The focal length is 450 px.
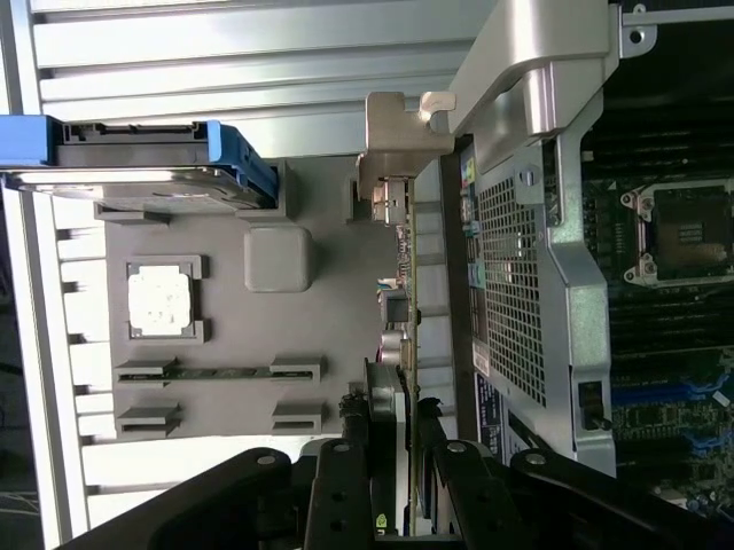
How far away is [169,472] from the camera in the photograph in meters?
0.352

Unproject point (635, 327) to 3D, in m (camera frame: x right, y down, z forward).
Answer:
(0.199, 0.034, 0.330)

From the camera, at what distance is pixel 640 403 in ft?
1.099

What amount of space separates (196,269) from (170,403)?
10.6cm

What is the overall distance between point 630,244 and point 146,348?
1.199 feet

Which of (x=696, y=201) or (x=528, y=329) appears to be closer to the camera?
(x=528, y=329)

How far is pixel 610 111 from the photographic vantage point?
0.320m

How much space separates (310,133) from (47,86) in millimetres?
202

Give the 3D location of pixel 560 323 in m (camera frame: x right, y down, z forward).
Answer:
(0.081, 0.018, 0.187)

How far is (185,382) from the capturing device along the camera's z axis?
31.3 cm

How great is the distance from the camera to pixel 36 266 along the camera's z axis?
341mm

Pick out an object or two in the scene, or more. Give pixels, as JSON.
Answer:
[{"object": "gpu", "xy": [407, 287]}, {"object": "pale bracket", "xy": [396, 144]}]

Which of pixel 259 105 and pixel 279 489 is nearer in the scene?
pixel 279 489

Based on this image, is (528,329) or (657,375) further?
(657,375)

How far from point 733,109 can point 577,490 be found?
14.35 inches

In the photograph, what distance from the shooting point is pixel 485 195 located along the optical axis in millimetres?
275

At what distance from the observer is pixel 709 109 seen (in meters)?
0.322

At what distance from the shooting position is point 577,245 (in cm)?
19.1
